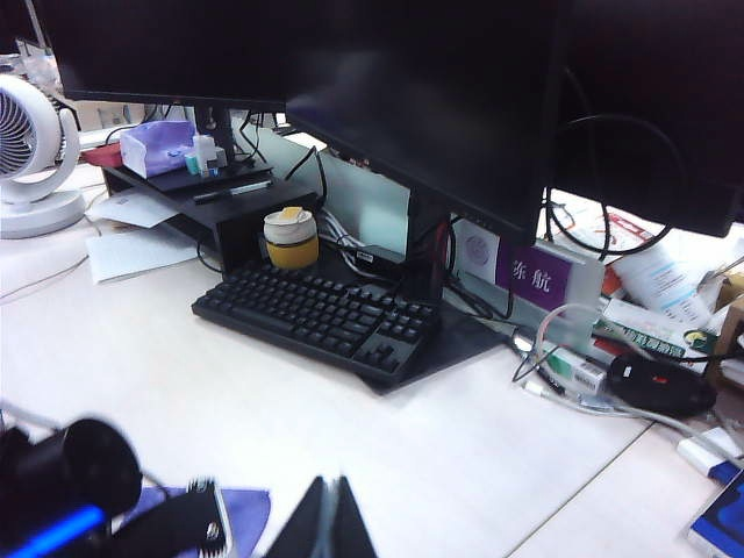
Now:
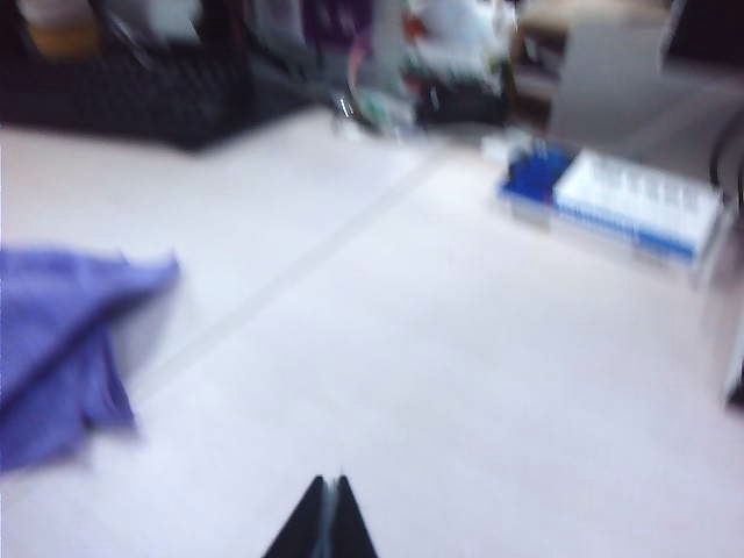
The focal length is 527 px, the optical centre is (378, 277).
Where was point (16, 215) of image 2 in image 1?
[230, 443]
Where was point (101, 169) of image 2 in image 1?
[302, 396]
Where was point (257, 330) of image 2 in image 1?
out of view
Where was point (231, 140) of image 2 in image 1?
[415, 375]
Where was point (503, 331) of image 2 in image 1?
out of view
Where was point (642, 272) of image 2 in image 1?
out of view
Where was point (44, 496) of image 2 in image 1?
out of view
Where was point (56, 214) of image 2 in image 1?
[260, 448]
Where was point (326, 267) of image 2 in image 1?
out of view
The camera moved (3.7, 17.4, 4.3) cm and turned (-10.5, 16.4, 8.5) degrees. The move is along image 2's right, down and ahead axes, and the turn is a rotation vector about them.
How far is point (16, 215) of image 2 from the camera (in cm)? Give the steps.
Match in image 1: (230, 443)
Lens distortion: small
Corrected for the turn = (230, 443) rotated by (10.5, -16.4, -8.5) degrees = (83, 388)
Shift in y = 388 − 215 = 173 px
Pixels from centre = 388 − 277 = 111 px
Depth = (focal length × move down − pixels from centre × move ahead) ÷ shift = (527 × 17.4 − 111 × 4.3) ÷ 173 = (9169.8 − 477.3) ÷ 173 = 8692.5 ÷ 173 = 50.2 cm
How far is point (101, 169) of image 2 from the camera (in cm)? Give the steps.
Match in image 1: (302, 396)
Lens distortion: small
Corrected for the turn = (302, 396) rotated by (10.5, -16.4, -8.5) degrees = (154, 325)
Shift in y = 325 − 169 = 156 px
Pixels from centre = 325 − 277 = 48 px
Depth = (focal length × move down − pixels from centre × move ahead) ÷ shift = (527 × 17.4 − 48 × 4.3) ÷ 156 = (9169.8 − 206.4) ÷ 156 = 8963.4 ÷ 156 = 57.5 cm
